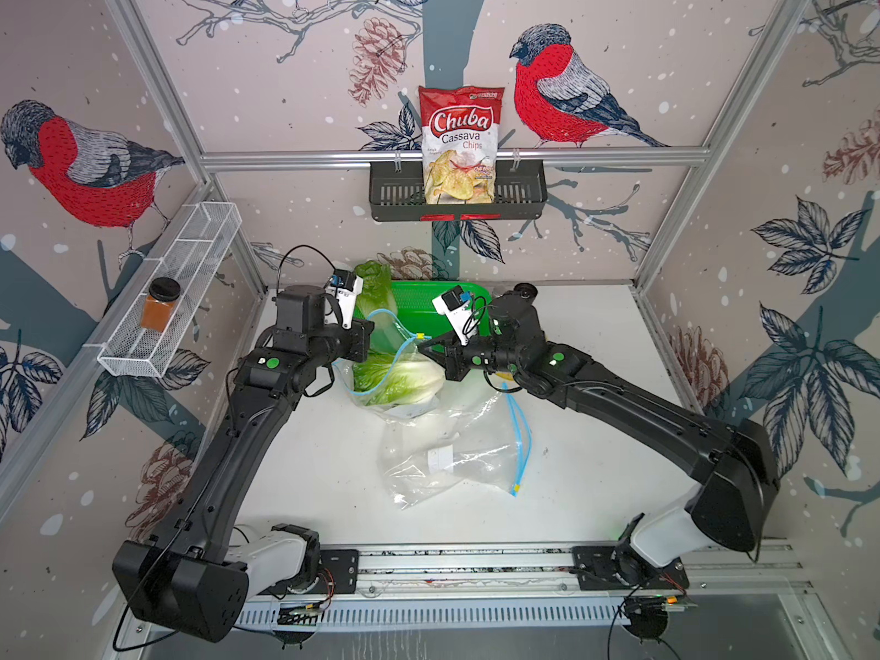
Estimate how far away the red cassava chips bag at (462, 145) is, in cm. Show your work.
Opposite edges: (462, 86), (462, 204)
Actual size ~ 24.9 cm
Size in pixels = 204 - 86 = 118 px
Focal length ~ 400 px
Distance from the camera = focal length * actual size / size in pixels = 400 * 24.9 / 118 = 84.4 cm
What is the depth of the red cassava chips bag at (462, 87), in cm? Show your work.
Opposite edges: (419, 86), (504, 88)
Actual size ~ 18.4 cm
Size in pixels = sqrt((504 - 419)**2 + (88 - 86)**2) = 85 px
Distance from the camera = focal length * actual size / size in pixels = 400 * 18.4 / 85 = 86.6 cm
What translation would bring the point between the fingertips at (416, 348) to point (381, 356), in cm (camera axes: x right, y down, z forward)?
-6.8, 1.8, 3.8
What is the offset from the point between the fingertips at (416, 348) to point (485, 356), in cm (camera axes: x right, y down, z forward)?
11.4, 0.5, -8.9
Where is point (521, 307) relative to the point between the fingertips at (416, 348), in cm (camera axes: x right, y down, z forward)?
15.7, -7.1, -14.8
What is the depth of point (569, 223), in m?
1.154
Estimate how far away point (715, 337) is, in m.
1.001
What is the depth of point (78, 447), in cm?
64.2
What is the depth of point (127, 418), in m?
0.752
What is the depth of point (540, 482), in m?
0.856
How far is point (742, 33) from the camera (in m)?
0.784
